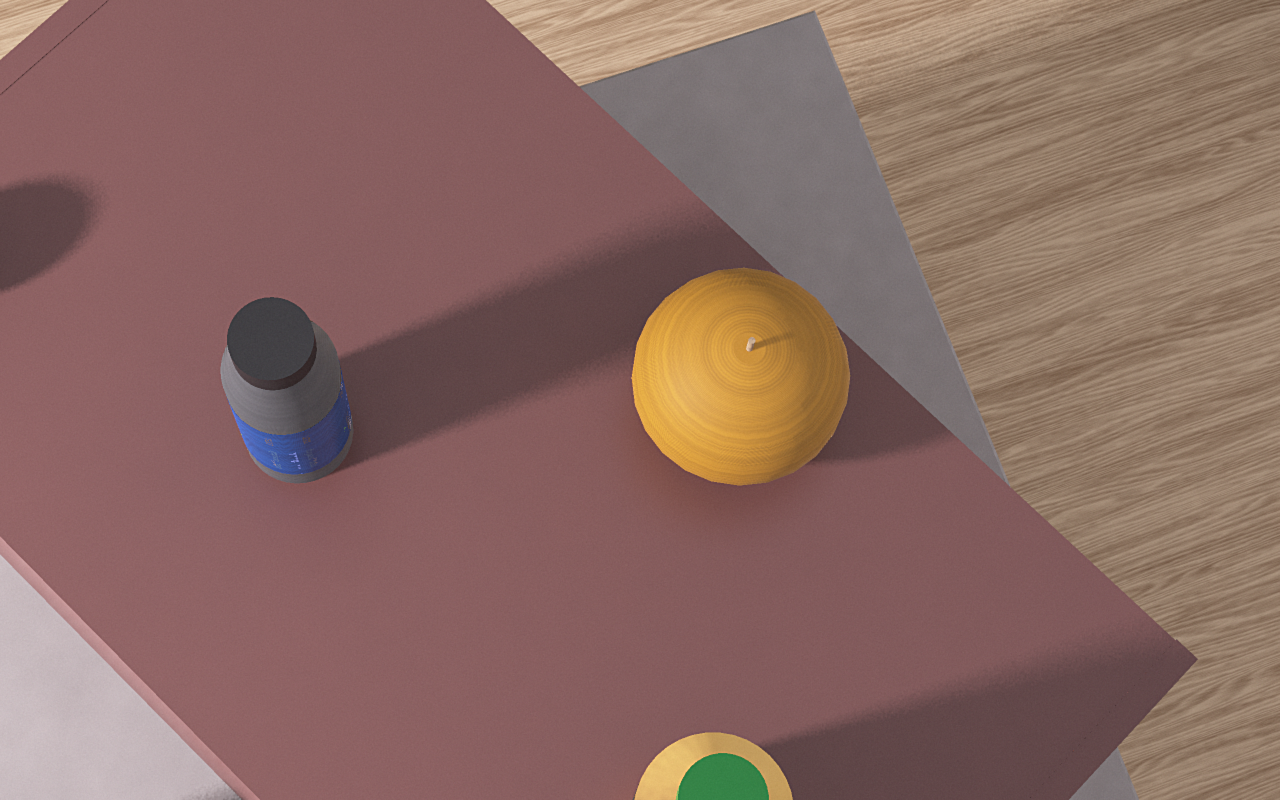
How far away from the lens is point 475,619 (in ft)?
3.290

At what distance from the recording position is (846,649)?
1007 millimetres

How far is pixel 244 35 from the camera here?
1062mm

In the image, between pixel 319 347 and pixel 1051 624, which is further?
pixel 1051 624

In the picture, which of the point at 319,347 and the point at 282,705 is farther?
the point at 282,705

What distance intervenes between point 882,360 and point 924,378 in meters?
0.026

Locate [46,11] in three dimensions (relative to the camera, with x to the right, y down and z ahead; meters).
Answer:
(-0.501, -0.328, 2.198)

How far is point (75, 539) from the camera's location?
3.292 ft

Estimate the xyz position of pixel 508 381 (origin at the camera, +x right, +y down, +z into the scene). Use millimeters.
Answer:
(-52, -7, 1029)

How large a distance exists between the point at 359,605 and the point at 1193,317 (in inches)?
51.68

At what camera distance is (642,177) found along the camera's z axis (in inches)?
41.50

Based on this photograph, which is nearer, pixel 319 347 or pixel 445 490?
pixel 319 347

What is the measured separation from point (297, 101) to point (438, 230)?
8.0cm

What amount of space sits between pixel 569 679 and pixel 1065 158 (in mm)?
1307

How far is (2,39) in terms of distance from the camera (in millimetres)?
2190

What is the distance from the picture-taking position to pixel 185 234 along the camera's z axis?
1038 mm

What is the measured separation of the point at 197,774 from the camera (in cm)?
139.5

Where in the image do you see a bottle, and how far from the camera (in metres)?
(286, 391), 0.913 metres
